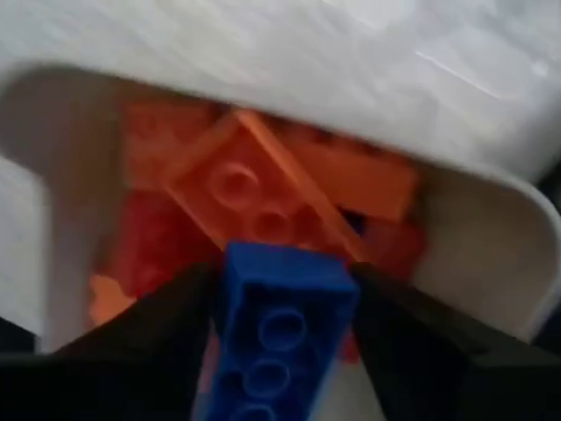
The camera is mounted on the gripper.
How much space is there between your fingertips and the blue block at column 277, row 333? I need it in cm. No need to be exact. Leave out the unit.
2

